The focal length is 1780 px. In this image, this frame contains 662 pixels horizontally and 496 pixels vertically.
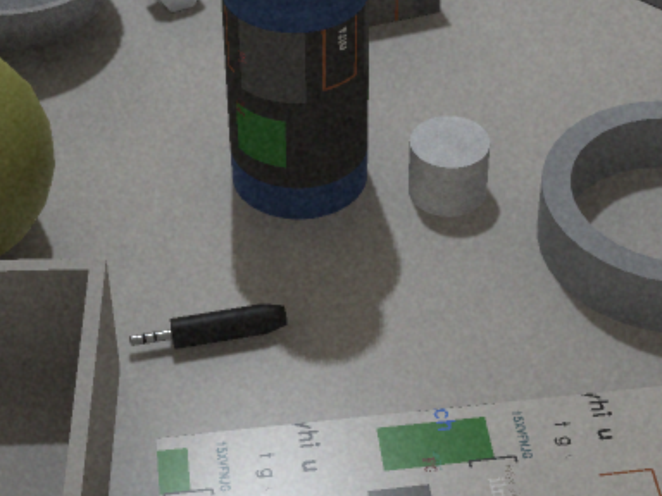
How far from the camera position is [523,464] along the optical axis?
0.53 metres

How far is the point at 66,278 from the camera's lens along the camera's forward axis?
1.813 ft

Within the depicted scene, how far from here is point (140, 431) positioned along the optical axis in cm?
56.8

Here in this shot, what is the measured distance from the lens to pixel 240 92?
0.61m
